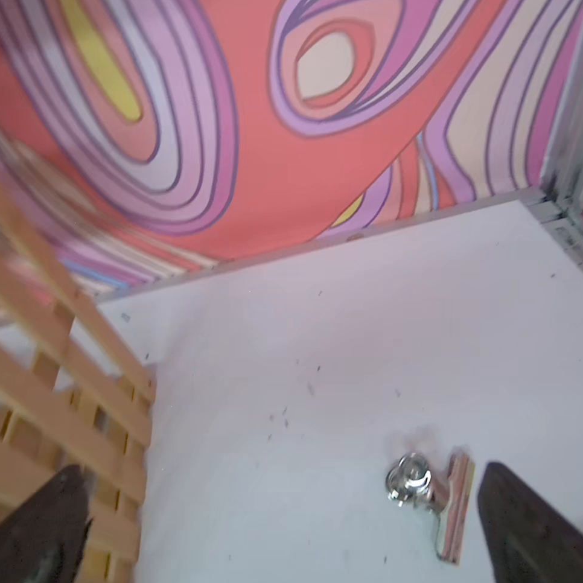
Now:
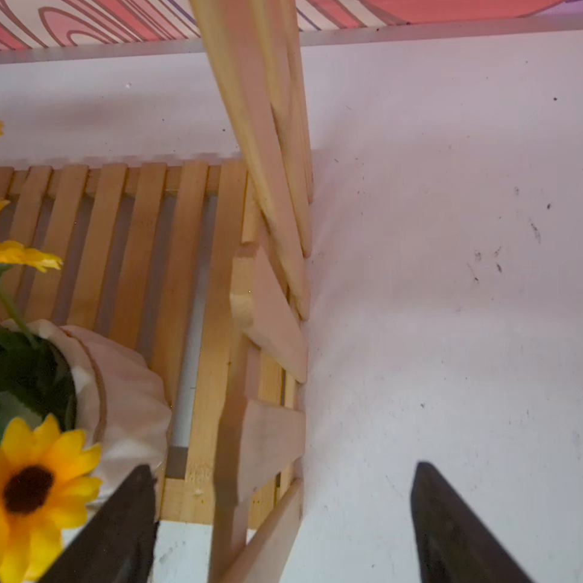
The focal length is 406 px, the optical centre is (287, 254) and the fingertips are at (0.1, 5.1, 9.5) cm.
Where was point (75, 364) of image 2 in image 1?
out of view
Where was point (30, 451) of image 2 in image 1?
out of view
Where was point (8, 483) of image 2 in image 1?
out of view
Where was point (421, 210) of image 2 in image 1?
[233, 391]
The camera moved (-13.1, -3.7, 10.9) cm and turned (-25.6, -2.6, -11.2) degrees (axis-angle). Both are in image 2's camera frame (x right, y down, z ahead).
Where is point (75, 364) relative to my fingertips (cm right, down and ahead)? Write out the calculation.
Match in image 1: out of view, so can't triangulate
Depth by eye ≈ 17.4 cm
Right of the camera ≈ -9.1 cm
Down from the camera ≈ 4.4 cm
From the fingertips = (right, down, depth) − fingertips = (-9.1, 4.4, 17.4) − (0.1, 5.1, 9.5) = (-9.2, -0.7, 7.9) cm
Between the fingers? no
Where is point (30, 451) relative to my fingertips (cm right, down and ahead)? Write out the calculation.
Match in image 1: out of view, so can't triangulate
Depth by eye ≈ 11.6 cm
Right of the camera ≈ -7.3 cm
Down from the camera ≈ 5.2 cm
From the fingertips = (right, down, depth) − fingertips = (-7.3, 5.2, 11.6) − (0.1, 5.1, 9.5) = (-7.4, 0.1, 2.1) cm
Between the fingers? no
